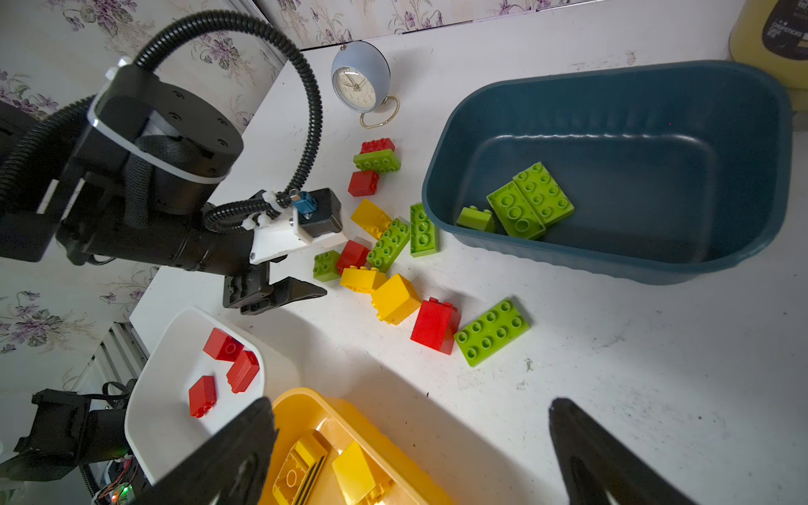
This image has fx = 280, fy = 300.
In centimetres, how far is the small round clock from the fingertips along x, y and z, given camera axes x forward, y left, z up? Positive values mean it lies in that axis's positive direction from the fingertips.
[30.6, 6.9, 29.0]
